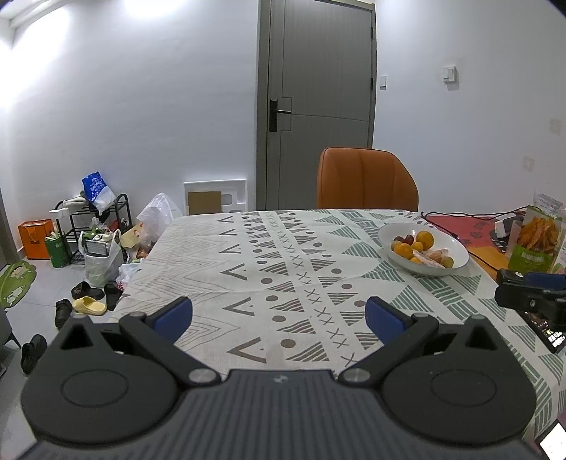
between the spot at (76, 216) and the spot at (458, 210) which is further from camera the spot at (76, 216)
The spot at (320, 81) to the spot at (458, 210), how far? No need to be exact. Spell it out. four feet
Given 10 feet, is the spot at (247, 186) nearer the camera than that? yes
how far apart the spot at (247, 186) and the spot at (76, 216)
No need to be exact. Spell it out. five feet
